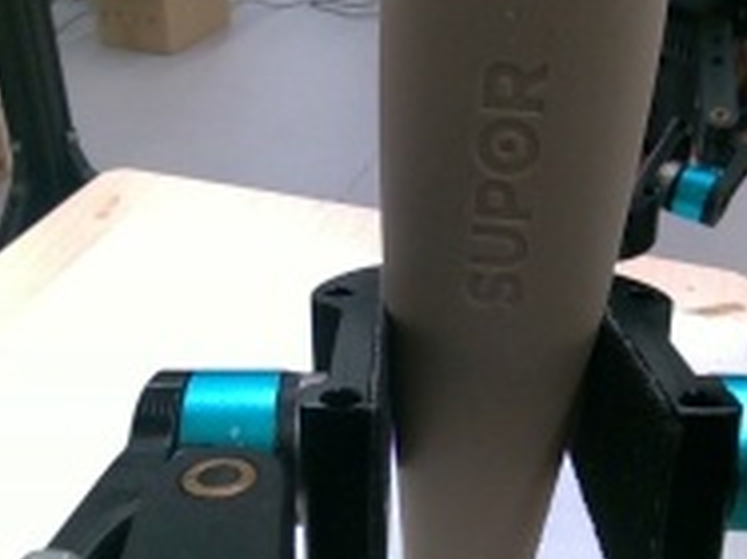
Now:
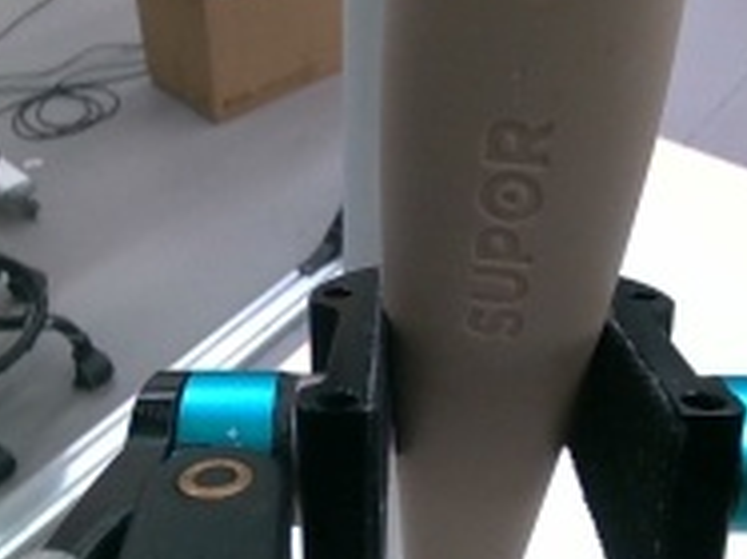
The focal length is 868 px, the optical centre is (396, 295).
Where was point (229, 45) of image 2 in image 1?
out of view
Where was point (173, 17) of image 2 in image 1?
out of view
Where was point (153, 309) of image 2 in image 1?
out of view
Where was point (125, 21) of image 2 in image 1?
out of view
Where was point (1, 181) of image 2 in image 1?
out of view
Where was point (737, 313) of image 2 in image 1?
[247, 328]
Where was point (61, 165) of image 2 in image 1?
out of view
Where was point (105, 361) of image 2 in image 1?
out of view
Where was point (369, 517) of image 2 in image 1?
on the gripper
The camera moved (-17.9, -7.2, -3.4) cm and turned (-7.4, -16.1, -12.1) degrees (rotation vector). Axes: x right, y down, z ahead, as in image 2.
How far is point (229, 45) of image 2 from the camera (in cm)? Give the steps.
Match in image 1: out of view, so can't triangulate
Estimated depth ≈ 188.6 cm
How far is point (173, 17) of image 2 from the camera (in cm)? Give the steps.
Match in image 1: out of view, so can't triangulate
Estimated depth ≈ 187.3 cm
